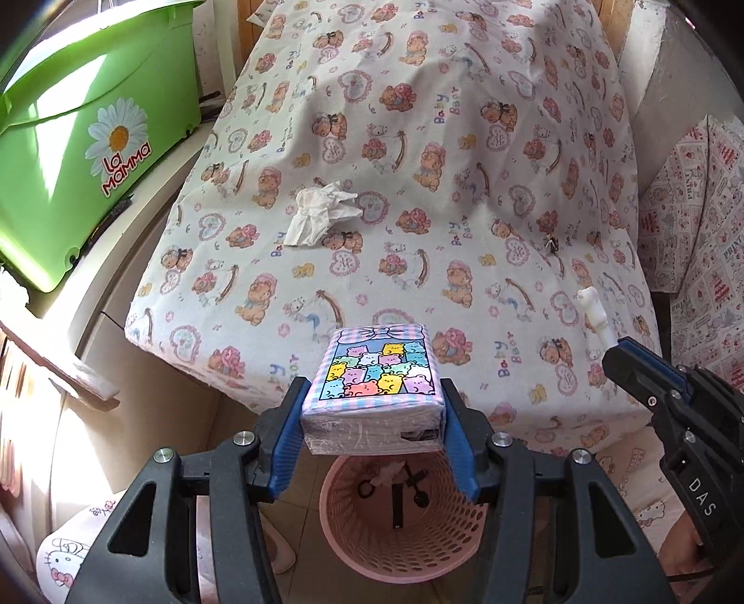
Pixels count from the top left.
Assuming the pink basket at pixel (x=440, y=535) stays put, should the white tissue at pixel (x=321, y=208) be carried down or up in the picture to reach it?
down
Suppose the tissue pack doesn't move. Would the white tissue have to travel farther from the camera or closer to the camera to reach it?
closer
Would the tissue pack be narrow enough for fingers opened to 9 cm? Yes or no?
yes
In the picture, would the white tissue be moved right or left to get to the pink basket at pixel (x=440, y=535)?
right
